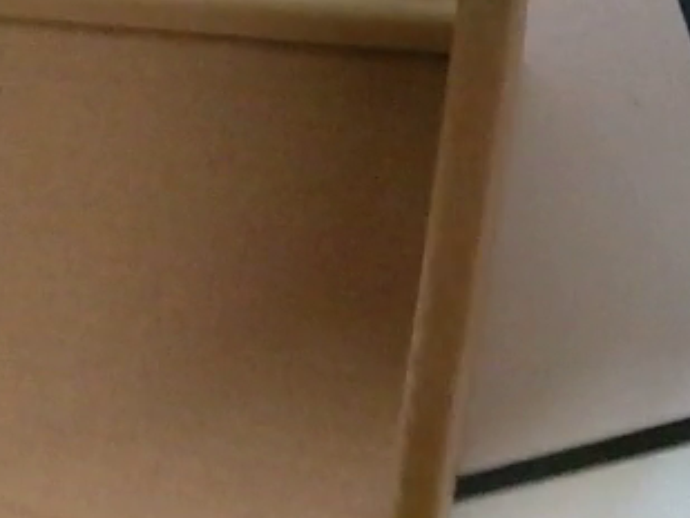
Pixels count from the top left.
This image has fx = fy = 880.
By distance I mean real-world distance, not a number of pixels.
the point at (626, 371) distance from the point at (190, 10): 8cm
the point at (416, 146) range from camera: 13cm
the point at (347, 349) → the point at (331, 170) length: 3cm
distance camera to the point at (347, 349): 13cm
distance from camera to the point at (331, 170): 13cm
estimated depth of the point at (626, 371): 13cm
